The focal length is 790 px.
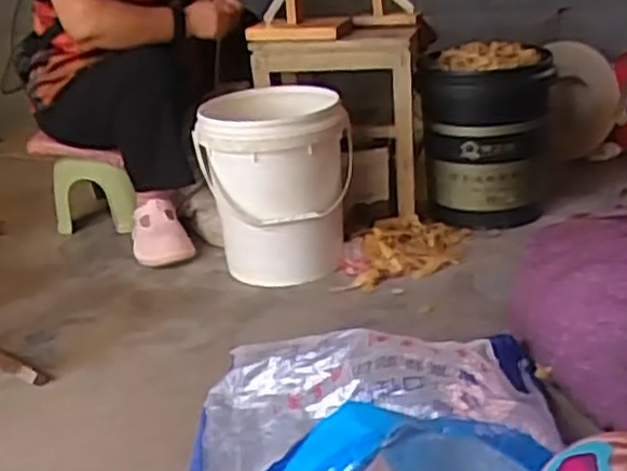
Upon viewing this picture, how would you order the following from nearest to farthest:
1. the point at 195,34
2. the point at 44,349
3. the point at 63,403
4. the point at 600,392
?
the point at 600,392
the point at 63,403
the point at 44,349
the point at 195,34

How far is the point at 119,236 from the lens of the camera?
1.831m

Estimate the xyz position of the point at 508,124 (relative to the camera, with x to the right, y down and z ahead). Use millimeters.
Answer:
(419, -237, 1686)

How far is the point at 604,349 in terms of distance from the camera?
108.6 centimetres

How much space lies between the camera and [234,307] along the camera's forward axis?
1534mm

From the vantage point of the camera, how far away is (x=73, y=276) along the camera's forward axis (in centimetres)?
174.1

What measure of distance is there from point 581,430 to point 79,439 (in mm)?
734

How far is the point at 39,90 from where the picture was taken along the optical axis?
67.03 inches

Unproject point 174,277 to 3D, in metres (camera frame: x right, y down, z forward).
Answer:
(-0.299, 0.089, 1.690)

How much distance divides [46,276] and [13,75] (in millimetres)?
468

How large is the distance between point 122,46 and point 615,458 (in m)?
1.396

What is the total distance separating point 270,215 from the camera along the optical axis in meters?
1.496

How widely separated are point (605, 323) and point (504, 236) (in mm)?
621

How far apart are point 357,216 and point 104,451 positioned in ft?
2.741

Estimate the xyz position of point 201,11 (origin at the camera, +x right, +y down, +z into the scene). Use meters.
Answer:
(-0.222, -0.444, 1.559)

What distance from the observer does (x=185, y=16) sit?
62.67 inches

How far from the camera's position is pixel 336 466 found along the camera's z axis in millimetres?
504

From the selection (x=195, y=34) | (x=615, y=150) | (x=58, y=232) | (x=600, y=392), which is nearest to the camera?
(x=600, y=392)

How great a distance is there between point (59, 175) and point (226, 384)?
35.07 inches

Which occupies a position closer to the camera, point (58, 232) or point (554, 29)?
point (58, 232)

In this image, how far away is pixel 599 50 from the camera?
2.243 metres

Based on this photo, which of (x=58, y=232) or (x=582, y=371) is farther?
(x=58, y=232)

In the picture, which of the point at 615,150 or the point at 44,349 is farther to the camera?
the point at 615,150
